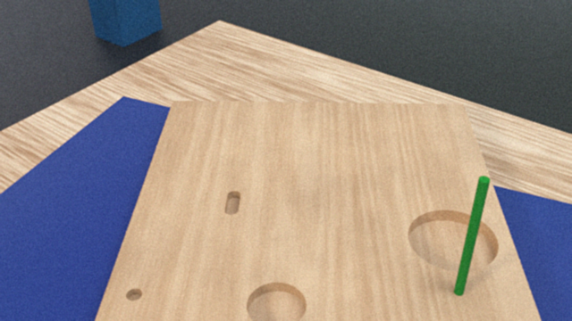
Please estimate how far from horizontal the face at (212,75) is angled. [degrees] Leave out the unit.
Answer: 0
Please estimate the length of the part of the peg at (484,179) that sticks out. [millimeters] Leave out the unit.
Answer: 66
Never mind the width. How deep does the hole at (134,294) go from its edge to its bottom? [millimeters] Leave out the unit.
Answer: 4
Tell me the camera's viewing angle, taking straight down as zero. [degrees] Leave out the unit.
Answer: 53
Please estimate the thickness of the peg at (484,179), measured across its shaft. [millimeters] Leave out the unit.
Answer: 4
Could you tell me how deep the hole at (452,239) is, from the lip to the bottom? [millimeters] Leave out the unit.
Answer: 7
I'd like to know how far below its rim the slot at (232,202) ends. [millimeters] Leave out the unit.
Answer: 5
